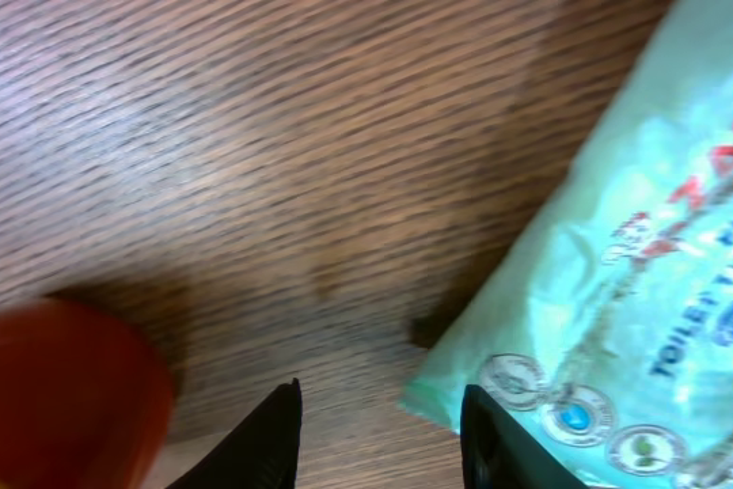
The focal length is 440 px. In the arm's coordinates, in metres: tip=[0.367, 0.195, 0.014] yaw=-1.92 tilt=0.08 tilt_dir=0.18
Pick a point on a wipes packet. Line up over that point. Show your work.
Wipes packet: pixel (633, 334)
Going straight down, the gripper lands at: (383, 342)
Error right in the picture ≈ 0.047 m
Error up in the picture ≈ 0.022 m
Picture right, in the arm's axes = (cos(yaw), sin(yaw)) = (cos(-1.92), sin(-1.92)) = (-0.342, -0.940)
Picture up, in the arm's axes = (-sin(yaw), cos(yaw)) = (0.940, -0.342)
Move = error right * picture right + error up * picture up = 0.047 * (-0.342, -0.940) + 0.022 * (0.940, -0.342) = (0.005, -0.052) m
Target = tip + move = (0.367, 0.195) + (0.005, -0.052) = (0.372, 0.143) m
Length of the move = sqrt(0.005^2 + (-0.052)^2) = 0.052 m
Lined up to begin with (within 0.02 m)? 0.052 >= 0.02, so no
